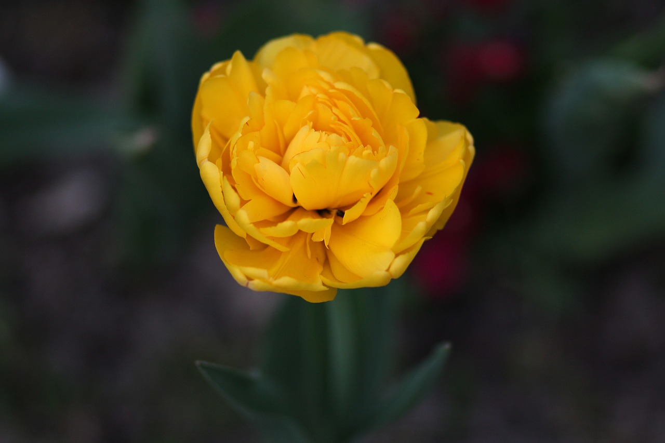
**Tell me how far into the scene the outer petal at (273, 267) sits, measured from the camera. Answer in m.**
0.246 metres.

